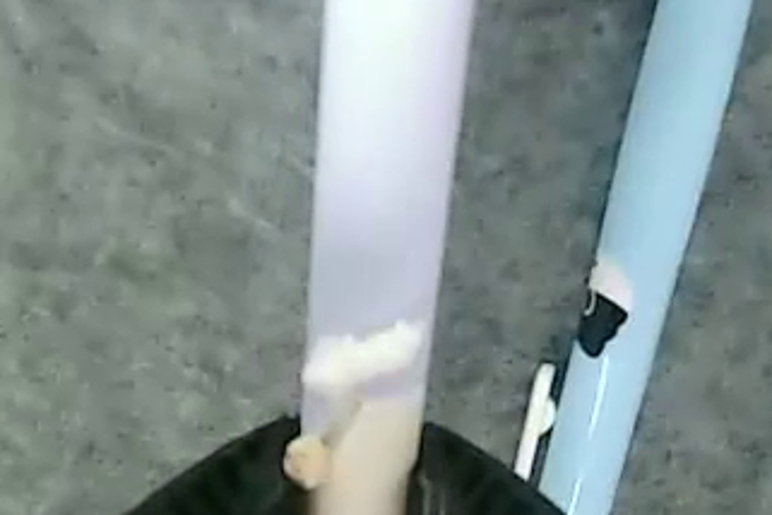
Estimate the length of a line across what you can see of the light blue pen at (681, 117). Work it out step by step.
Actual size ~ 1.2 cm
Endpoints: (630, 103), (720, 129)
Size in the image = sqrt((720 - 630)**2 + (129 - 103)**2) = 94 px
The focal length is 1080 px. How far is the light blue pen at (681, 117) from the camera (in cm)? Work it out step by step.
Depth = focal length * actual size / size in the image = 1080 * 1.2 / 94 = 13.8 cm
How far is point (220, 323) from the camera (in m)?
0.15
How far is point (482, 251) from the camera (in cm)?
14.9
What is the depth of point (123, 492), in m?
0.16
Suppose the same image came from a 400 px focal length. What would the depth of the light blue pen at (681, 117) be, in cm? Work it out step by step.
Depth = focal length * actual size / size in the image = 400 * 1.2 / 94 = 5.1 cm
